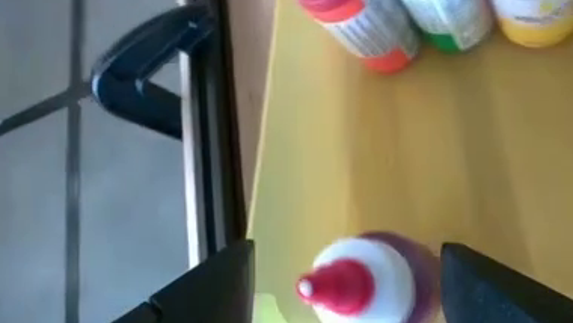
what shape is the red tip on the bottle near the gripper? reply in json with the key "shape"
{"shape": "cone"}
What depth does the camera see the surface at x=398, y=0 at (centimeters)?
around 20.4 cm
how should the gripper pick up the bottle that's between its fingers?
close the fingers gently around its sides and lift straight up, without squeezing the pointy tip.
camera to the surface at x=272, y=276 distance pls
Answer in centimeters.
around 19.3 cm
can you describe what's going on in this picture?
a dark gripper is reaching down toward a bottle with a red and white top on a yellowish surface. a few more colorful bottles or containers sit along the top edge. on the left there's a dark handle and what looks like a grey tiled floor.
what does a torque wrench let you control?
how tightly a bolt is turned
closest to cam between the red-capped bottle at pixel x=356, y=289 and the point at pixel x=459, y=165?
the red-capped bottle
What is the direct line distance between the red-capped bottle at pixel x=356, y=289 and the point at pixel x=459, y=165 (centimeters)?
around 11.2 cm
